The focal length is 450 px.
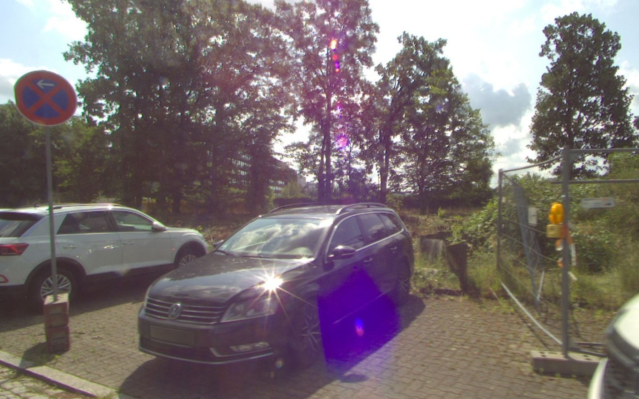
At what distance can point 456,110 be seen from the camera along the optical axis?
48.8 m

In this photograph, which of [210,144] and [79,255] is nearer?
[79,255]

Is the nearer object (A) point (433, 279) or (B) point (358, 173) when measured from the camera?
(A) point (433, 279)

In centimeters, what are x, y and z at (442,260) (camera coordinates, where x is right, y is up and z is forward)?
(237, -113, 844)

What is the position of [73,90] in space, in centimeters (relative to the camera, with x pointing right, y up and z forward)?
(-280, 120, 529)

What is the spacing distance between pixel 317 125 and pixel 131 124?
844 inches

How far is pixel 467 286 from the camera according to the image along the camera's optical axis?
7311mm

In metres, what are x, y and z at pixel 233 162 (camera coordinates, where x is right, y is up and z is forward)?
(-10.40, 4.37, 55.35)

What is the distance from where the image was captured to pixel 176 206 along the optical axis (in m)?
52.4

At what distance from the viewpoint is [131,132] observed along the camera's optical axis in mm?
51357

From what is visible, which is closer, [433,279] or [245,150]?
[433,279]

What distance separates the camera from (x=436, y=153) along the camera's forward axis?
51973 millimetres

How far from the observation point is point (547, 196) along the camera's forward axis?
1126 centimetres

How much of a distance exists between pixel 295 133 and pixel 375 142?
39.3 ft

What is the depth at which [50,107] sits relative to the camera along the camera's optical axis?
203 inches

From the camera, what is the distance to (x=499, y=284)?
694 cm

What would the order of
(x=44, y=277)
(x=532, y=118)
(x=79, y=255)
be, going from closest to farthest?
(x=44, y=277), (x=79, y=255), (x=532, y=118)

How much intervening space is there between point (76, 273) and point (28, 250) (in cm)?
78

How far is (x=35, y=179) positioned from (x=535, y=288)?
252 feet

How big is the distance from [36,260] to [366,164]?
4351 centimetres

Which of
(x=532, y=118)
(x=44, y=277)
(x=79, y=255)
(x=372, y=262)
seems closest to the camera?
(x=372, y=262)

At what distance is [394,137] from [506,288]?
160 ft

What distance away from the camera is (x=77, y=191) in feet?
184
